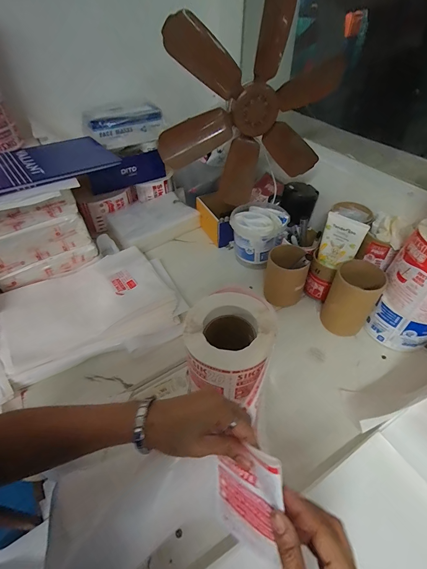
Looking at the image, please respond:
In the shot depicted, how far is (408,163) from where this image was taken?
642mm

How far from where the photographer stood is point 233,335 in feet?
1.47

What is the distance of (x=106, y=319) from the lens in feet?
1.82

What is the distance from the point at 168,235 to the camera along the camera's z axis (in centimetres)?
77.2

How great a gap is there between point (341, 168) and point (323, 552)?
2.043 ft

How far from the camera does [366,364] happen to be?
20.61 inches

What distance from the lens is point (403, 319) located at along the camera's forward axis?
19.45 inches

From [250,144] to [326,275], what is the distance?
284 mm

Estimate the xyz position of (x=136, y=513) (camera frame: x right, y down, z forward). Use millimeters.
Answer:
(-79, 235, 298)

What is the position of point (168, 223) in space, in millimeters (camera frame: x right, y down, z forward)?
(-121, -164, 774)

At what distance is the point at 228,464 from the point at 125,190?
71.8 centimetres

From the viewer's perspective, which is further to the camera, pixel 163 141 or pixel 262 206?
pixel 262 206

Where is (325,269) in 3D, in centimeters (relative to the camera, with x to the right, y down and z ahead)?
(21.9, -3.0, 57.0)

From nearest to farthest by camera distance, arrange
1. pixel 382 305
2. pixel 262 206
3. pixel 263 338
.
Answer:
pixel 263 338 → pixel 382 305 → pixel 262 206

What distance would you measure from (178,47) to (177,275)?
1.443ft

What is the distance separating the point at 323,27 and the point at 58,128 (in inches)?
43.69

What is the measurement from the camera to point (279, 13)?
1.276 feet

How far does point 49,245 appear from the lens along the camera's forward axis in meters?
0.60

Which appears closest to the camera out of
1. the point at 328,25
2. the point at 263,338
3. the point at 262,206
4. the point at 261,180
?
the point at 263,338

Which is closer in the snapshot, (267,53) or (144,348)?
(267,53)

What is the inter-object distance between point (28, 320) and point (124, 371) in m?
0.22

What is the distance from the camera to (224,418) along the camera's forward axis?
10.89 inches
